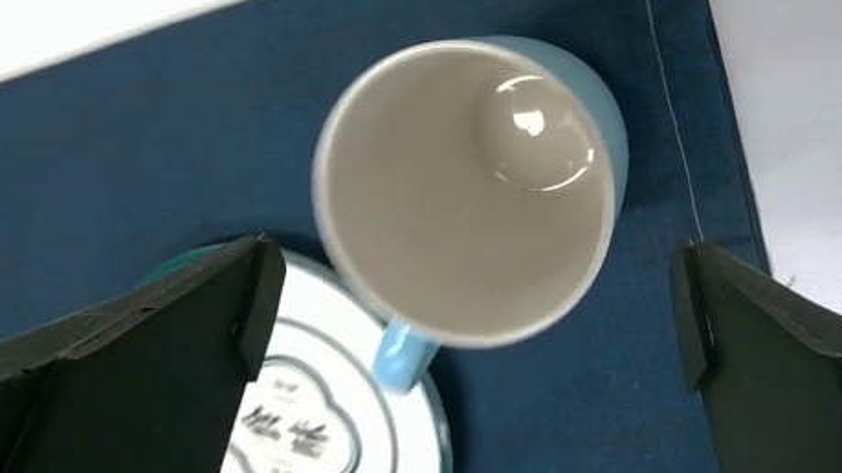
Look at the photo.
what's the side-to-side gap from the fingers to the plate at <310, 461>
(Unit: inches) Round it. Maybe 3 inches left.
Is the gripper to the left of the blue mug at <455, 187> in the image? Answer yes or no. no
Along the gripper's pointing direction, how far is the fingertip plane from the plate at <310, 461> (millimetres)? 30 millimetres.
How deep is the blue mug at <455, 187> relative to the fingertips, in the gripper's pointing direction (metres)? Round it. 0.08 metres from the fingertips.
